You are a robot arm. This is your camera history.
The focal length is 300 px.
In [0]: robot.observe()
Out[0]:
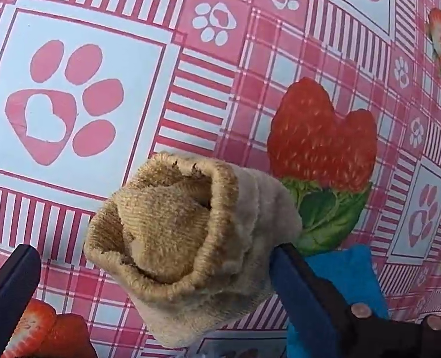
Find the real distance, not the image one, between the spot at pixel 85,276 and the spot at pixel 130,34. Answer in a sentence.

The spot at pixel 85,276 and the spot at pixel 130,34 sit about 99 mm from each other.

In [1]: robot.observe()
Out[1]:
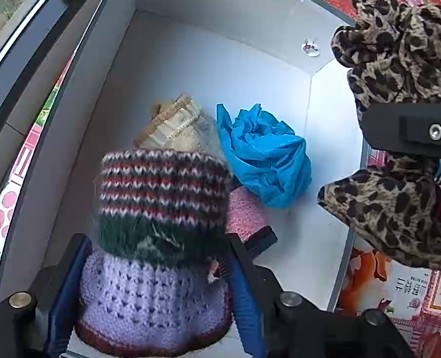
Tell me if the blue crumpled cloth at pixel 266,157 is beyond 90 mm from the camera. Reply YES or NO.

YES

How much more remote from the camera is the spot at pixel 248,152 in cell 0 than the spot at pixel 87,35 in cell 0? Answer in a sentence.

How much farther the spot at pixel 248,152 in cell 0 is than the spot at pixel 87,35 in cell 0 from the camera: 32 mm.

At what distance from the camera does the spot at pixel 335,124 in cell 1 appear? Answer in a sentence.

The spot at pixel 335,124 in cell 1 lies at roughly 243 mm from the camera.

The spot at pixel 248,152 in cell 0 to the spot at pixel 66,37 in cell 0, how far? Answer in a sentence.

The actual distance between the spot at pixel 248,152 in cell 0 and the spot at pixel 66,37 in cell 0 is close to 84 mm.

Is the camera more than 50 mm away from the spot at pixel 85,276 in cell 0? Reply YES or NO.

YES

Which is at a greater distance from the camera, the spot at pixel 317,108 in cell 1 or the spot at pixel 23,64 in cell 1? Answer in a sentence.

Out of the spot at pixel 317,108 in cell 1 and the spot at pixel 23,64 in cell 1, the one further from the camera is the spot at pixel 23,64 in cell 1.

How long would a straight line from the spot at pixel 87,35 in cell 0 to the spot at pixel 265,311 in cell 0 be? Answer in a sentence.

The Euclidean distance from the spot at pixel 87,35 in cell 0 to the spot at pixel 265,311 in cell 0 measures 154 mm.

